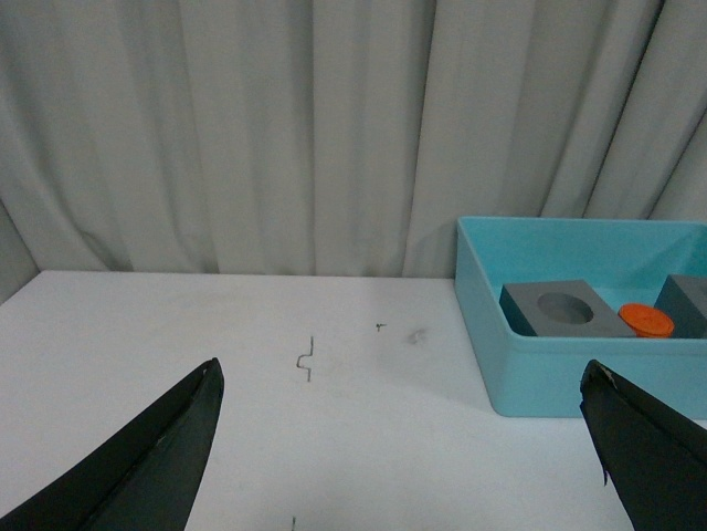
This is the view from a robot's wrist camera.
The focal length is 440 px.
further back: the point at [116, 318] or the point at [470, 96]: point at [116, 318]
Euclidean the point at [445, 302]–the point at [139, 86] (centimeters): 42.9
camera depth of the point at [445, 302] (centimeters): 56.8
the point at [139, 86] z-depth (centimeters): 45.9
